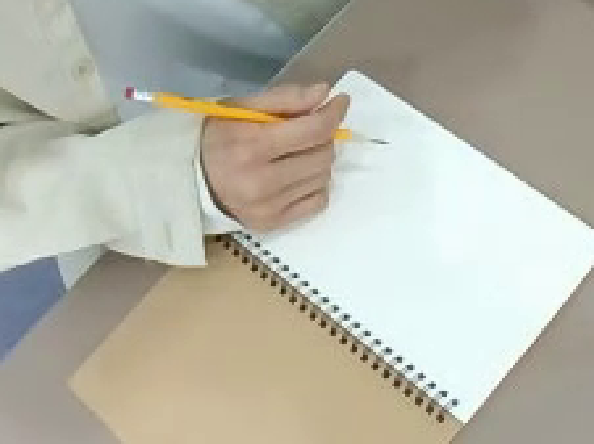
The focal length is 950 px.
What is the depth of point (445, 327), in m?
0.553
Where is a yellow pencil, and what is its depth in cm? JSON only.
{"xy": [274, 116], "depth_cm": 54.5}
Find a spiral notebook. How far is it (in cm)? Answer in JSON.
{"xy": [295, 377], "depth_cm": 55.6}
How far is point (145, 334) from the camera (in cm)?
58.2
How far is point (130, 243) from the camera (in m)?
0.573
